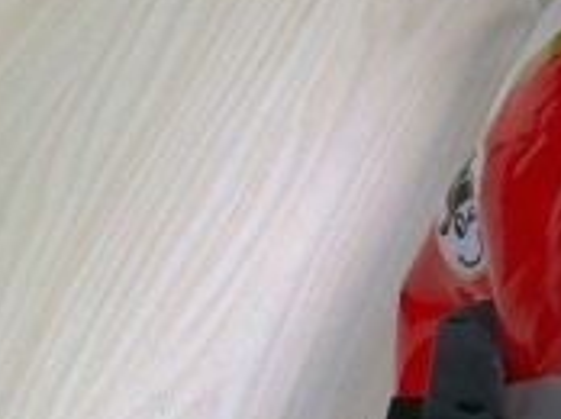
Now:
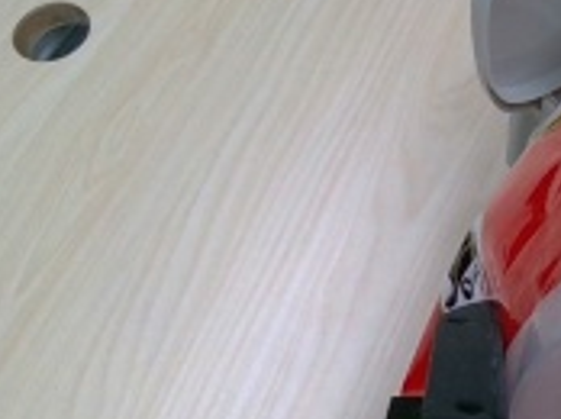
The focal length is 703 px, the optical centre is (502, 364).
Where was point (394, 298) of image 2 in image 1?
[384, 119]
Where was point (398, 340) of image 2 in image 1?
[385, 164]
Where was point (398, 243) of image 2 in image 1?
[391, 60]
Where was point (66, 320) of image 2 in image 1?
[2, 113]
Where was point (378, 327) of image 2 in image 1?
[364, 148]
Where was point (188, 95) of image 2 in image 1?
out of view
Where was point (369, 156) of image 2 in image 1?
out of view
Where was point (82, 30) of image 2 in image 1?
out of view
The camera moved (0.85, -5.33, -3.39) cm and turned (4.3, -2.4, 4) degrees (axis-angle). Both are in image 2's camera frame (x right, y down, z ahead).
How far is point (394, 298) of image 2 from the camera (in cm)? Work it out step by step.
In image 1: (384, 119)
Lens distortion: small
With the camera's turn undone = (384, 119) rotated by (-4.3, 2.4, -4) degrees = (402, 186)
Parallax in y = 186 - 298 = -112 px
Pixels from centre = 186 - 364 = -178 px
Depth = (focal length * move down - pixels from centre * move ahead) / parallax = (703 * (-5.33) - (-178) * (-3.39)) / (-112) = (-3746.99 - 603.42) / (-112) = -4350.41 / (-112) = 38.8 cm
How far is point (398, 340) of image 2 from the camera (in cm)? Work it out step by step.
In image 1: (385, 164)
Lens distortion: small
With the camera's turn undone = (385, 164) rotated by (-4.3, 2.4, -4) degrees = (405, 228)
Parallax in y = 228 - 340 = -112 px
Pixels from centre = 228 - 364 = -136 px
Depth = (focal length * move down - pixels from centre * move ahead) / parallax = (703 * (-5.33) - (-136) * (-3.39)) / (-112) = (-3746.99 - 461.04) / (-112) = -4208.03 / (-112) = 37.6 cm
